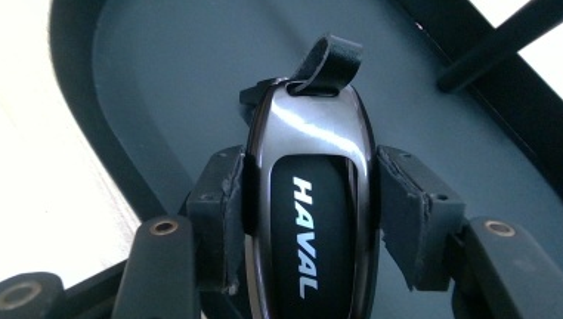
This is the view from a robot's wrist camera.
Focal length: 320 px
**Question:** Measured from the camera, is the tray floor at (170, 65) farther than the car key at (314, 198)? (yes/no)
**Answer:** yes

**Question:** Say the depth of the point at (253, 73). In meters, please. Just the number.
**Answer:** 0.153

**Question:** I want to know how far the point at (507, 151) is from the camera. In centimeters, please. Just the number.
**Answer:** 14.8

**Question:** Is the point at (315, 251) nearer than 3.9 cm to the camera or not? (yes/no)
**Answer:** no

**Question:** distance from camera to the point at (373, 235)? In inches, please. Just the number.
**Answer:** 3.2

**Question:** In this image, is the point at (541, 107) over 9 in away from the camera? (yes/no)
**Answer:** no

